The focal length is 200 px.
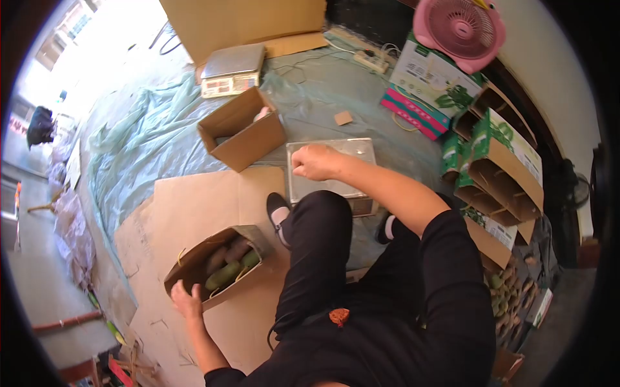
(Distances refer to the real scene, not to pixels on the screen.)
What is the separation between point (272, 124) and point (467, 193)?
0.787 metres

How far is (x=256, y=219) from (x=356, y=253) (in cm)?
43.4

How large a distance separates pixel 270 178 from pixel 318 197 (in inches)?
17.84

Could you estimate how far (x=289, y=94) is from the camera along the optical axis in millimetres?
883

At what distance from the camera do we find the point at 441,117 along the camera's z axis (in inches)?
27.86

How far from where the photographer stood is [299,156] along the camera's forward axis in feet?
1.212

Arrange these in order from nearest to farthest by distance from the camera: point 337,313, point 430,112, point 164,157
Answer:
point 337,313, point 430,112, point 164,157

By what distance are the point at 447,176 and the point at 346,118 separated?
1.788 ft

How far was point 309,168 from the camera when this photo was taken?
13.68 inches

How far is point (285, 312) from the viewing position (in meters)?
0.413

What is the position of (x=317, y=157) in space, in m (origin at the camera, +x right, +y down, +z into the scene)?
(0.023, -0.061, 0.339)

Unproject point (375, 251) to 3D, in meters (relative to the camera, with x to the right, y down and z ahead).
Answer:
(0.287, 0.238, 0.745)

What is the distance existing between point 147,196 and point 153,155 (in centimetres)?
24.2

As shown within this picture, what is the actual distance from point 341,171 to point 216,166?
72.2 centimetres

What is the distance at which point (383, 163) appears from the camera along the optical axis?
2.717ft

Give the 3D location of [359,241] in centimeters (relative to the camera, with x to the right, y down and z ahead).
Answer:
(22.5, 20.4, 78.2)

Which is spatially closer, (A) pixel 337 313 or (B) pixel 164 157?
(A) pixel 337 313

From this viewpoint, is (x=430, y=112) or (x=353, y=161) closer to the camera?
(x=353, y=161)

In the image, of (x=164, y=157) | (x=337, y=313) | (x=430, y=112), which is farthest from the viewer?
(x=164, y=157)

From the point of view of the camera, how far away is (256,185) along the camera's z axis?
0.815 metres

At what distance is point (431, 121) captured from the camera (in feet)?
2.404

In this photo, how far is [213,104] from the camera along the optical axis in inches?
34.87
